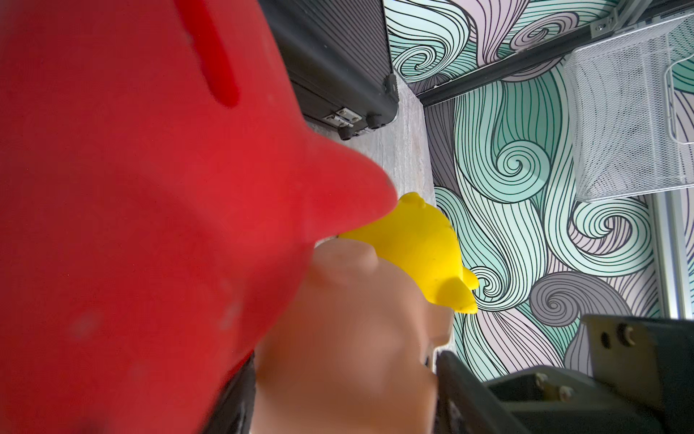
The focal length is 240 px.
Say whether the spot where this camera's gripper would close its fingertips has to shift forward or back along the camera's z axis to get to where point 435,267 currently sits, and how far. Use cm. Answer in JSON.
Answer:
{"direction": "forward", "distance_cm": 10.7}

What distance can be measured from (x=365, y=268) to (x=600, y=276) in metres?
0.733

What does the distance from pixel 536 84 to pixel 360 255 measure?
28.60 inches

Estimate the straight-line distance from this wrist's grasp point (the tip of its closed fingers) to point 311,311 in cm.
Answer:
2.1

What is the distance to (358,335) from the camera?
97mm

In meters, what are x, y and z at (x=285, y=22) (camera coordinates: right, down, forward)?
(-0.028, -0.093, 0.121)

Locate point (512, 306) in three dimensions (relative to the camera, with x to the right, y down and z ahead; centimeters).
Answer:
(45.8, 21.3, 65.1)

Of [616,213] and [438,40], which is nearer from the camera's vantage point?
[438,40]

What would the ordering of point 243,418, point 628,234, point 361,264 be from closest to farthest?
1. point 243,418
2. point 361,264
3. point 628,234

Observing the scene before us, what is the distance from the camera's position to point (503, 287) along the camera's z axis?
0.657 m

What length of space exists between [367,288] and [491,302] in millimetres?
717

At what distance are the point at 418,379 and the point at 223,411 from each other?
6.6 centimetres

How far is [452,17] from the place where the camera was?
0.435 meters

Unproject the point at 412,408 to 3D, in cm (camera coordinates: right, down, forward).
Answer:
(2.5, 6.1, 8.5)

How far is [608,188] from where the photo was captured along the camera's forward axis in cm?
51.0

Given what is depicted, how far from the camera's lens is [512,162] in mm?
621

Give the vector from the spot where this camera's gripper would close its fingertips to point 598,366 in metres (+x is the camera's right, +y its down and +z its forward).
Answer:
(0.127, 0.017, 0.025)

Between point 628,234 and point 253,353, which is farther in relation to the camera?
point 628,234

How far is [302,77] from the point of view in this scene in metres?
0.155

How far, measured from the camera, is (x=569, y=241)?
57.7 centimetres

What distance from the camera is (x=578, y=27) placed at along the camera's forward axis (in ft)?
1.714

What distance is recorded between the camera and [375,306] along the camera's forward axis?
0.354 feet

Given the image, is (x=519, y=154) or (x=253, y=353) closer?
(x=253, y=353)

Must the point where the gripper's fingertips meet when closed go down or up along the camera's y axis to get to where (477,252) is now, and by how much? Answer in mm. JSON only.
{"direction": "down", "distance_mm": 31}

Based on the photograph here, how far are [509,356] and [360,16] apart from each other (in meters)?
0.820

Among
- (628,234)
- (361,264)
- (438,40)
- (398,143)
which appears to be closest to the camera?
(361,264)

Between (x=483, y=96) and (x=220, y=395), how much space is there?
2.583ft
